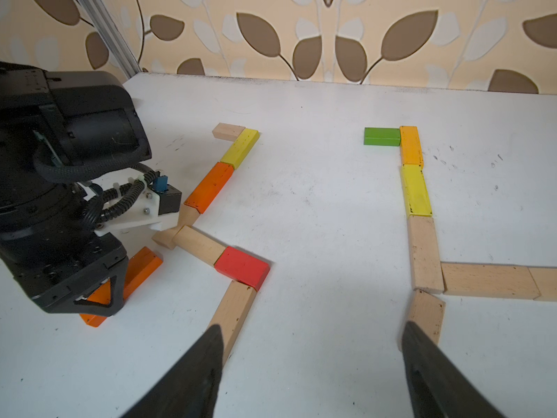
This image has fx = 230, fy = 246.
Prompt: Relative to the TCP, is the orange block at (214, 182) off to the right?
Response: Nope

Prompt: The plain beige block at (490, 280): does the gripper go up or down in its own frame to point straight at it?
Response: It's down in the gripper's frame.

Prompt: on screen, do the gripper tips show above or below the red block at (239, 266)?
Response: In the picture, the gripper tips are below the red block at (239, 266).

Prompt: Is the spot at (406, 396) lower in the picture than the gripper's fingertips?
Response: Yep.

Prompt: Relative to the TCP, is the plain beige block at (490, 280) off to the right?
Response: Yep

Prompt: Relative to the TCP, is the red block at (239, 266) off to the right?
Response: Nope

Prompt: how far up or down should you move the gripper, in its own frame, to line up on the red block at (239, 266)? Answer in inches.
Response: Move the gripper 4.0in down.

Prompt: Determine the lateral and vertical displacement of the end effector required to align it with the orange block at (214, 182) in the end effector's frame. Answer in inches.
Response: Go 5.9in left and 2.0in down.

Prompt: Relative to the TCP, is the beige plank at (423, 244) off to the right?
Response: Yep

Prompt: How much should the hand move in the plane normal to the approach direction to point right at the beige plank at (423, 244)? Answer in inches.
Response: Move 5.7in right and 3.2in down.

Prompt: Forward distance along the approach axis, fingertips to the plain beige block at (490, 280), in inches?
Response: About 5.4in, forward only.

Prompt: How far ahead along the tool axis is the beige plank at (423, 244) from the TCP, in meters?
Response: 0.178m ahead.

